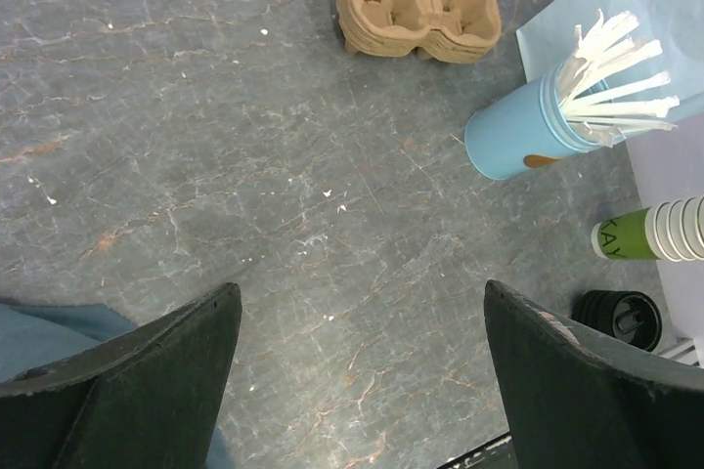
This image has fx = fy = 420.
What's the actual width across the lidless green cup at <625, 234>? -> About 6.5 cm, judging by the image.
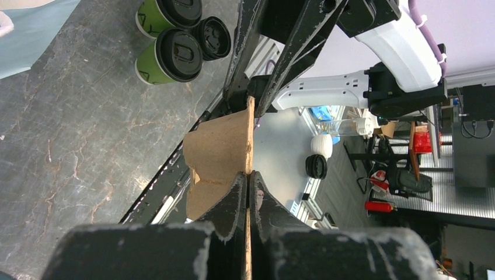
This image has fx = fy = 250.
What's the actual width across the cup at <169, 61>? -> About 8.3 cm, judging by the image.
